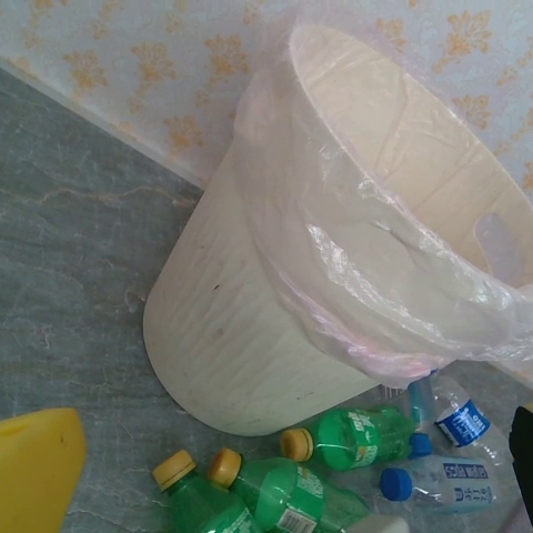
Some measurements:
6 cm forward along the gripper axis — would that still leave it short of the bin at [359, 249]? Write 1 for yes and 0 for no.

1

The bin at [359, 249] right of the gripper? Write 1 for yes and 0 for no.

1

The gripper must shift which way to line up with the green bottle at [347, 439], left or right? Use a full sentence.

To bring the tool in line with the green bottle at [347, 439], nudge it right.

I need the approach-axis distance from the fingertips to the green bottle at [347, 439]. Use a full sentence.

Depth-wise, along the approach, the green bottle at [347, 439] lies in front of the fingers by 24.8 cm.

